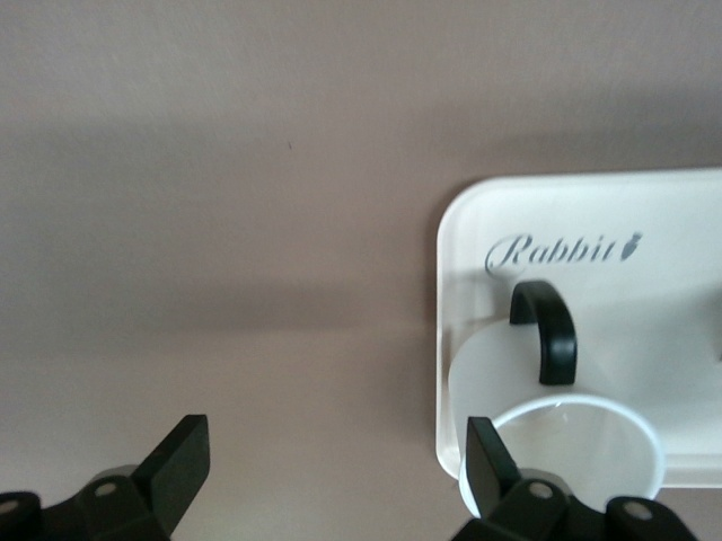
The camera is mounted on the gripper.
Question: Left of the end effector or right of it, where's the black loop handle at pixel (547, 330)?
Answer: Right.

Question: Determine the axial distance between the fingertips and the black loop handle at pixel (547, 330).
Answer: Roughly 0.038 metres.

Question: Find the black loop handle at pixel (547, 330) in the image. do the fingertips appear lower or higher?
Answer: Lower.

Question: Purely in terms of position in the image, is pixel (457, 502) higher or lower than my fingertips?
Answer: Lower.

